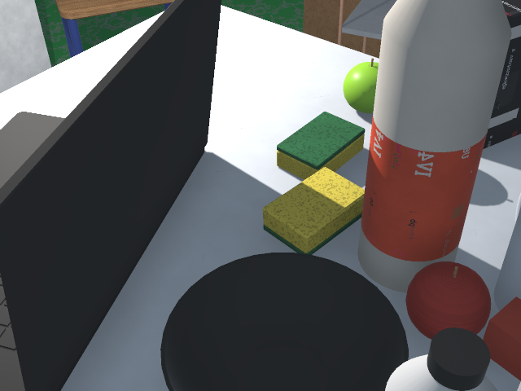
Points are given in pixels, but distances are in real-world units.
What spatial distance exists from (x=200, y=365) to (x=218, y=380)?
1.8cm

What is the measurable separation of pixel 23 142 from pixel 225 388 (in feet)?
1.310

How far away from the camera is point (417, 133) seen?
47.3 centimetres

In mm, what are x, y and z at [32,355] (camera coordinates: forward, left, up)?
(435, 151, -106)

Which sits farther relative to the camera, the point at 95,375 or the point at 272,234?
the point at 272,234

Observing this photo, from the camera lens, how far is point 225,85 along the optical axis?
850 mm

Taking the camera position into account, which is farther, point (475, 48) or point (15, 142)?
point (15, 142)

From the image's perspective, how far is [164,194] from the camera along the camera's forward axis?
2.068 feet

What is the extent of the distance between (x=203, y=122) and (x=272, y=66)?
225 millimetres

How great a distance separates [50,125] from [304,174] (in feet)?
1.010

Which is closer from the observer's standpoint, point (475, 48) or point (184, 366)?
point (475, 48)

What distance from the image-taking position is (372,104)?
2.509 ft

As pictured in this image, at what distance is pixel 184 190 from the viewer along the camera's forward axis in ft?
2.273

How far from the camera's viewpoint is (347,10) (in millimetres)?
2203

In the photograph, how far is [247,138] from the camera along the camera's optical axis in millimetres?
761

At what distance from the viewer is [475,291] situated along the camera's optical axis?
0.506m

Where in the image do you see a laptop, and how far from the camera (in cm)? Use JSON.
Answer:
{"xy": [97, 192], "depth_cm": 46.1}

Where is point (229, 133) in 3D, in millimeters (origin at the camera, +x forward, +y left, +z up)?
(769, 36, 72)
